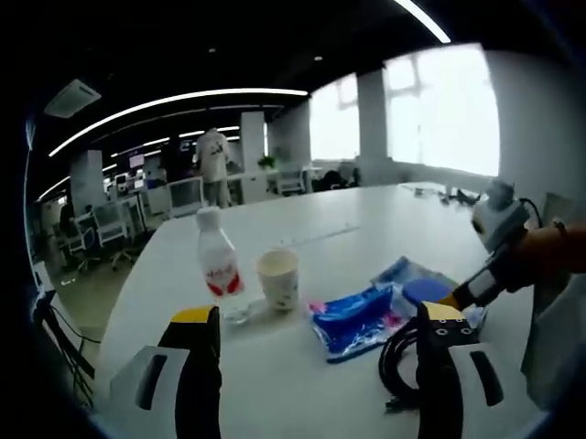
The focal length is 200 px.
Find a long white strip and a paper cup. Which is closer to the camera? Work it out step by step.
Long white strip: at (224, 91), depth ~ 290.8 cm
Paper cup: at (281, 297), depth ~ 27.1 cm
Depths: 27.1 < 290.8
Closer: paper cup
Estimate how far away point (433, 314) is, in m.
0.082
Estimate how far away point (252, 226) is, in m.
0.685
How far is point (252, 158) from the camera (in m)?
5.200
